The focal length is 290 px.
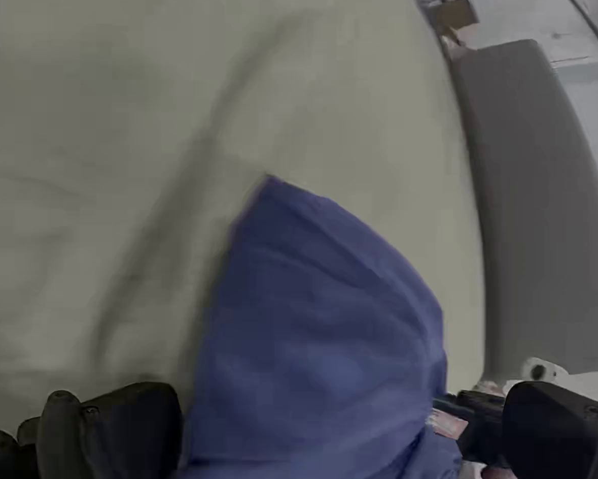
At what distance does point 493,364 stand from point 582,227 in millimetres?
542

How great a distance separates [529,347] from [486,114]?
2.970 feet

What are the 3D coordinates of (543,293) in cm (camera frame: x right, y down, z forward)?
(75.2, 17.1, 66.7)

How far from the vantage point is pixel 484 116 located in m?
0.940

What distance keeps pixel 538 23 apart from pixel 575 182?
8028 millimetres

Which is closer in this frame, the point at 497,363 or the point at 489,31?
the point at 497,363

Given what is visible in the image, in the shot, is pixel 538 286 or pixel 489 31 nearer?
pixel 538 286

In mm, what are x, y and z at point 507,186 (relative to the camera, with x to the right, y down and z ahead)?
(724, -193, 820)

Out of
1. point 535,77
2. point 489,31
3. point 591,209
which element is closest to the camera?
point 591,209

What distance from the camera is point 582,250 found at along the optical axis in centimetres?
60.3

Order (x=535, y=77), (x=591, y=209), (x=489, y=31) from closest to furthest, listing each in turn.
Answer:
(x=591, y=209) < (x=535, y=77) < (x=489, y=31)

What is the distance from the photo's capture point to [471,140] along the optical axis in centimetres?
95.5

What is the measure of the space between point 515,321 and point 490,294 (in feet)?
0.403

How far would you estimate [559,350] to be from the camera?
58.5 cm

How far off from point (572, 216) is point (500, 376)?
57.9 centimetres

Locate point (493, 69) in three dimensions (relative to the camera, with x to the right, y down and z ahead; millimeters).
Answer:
(842, -780, 949)

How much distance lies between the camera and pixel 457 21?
3.634 metres

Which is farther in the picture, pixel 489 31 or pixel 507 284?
pixel 489 31

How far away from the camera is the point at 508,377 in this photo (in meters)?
0.674

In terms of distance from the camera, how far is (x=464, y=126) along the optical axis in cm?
98.8

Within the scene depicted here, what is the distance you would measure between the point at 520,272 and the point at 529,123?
23.19 inches

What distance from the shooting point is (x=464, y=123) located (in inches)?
39.09

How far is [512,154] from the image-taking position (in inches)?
32.68
